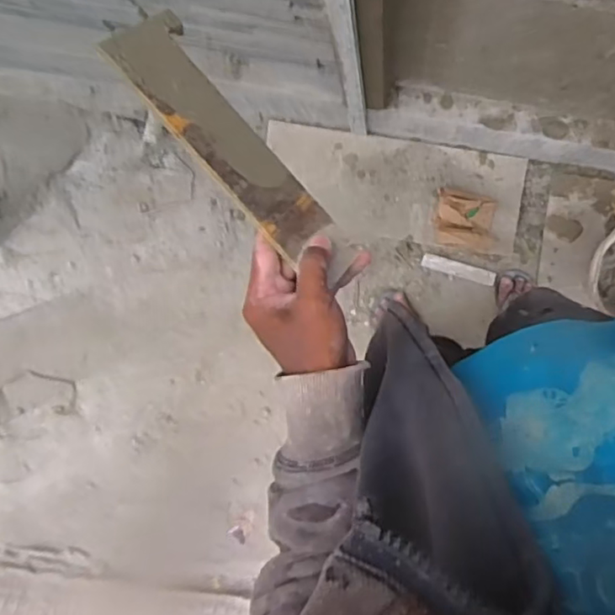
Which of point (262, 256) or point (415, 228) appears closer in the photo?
point (262, 256)

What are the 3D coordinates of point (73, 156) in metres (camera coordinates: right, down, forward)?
(-0.505, -0.361, 1.392)

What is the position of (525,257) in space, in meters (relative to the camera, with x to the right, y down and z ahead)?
(0.517, -0.117, 1.242)

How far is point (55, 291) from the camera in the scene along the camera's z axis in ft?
4.711

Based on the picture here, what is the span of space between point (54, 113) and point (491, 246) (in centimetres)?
102.6

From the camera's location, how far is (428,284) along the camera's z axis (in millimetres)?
1304

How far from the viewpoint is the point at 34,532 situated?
1476 millimetres

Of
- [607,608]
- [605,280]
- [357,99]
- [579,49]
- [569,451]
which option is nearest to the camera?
[607,608]

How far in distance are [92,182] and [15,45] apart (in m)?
0.313

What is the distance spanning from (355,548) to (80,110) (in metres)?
1.353

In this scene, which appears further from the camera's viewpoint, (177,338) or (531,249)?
(177,338)

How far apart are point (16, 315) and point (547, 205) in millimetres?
1207

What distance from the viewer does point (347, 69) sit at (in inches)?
32.29

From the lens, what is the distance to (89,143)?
53.94 inches

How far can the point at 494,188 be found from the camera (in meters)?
1.209

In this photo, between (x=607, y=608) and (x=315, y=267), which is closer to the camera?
(x=607, y=608)

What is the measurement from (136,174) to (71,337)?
1.268 ft

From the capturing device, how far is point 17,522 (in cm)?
148.3

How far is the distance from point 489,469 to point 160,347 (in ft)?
3.779

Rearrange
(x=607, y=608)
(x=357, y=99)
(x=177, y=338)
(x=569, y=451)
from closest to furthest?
(x=607, y=608) < (x=569, y=451) < (x=357, y=99) < (x=177, y=338)

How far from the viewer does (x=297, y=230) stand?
17.87 inches

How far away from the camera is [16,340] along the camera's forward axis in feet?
4.765

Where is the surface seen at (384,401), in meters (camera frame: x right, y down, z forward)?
(0.065, 0.068, 0.450)
